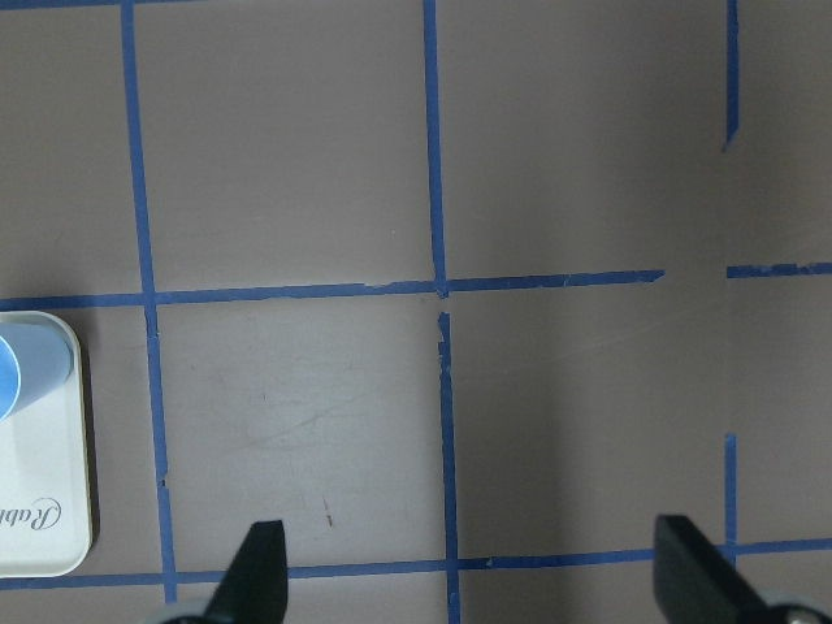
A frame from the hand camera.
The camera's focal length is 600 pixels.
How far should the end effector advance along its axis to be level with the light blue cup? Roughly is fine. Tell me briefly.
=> 275 mm more.
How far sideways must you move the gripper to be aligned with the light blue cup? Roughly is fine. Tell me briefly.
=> That's 293 mm left.
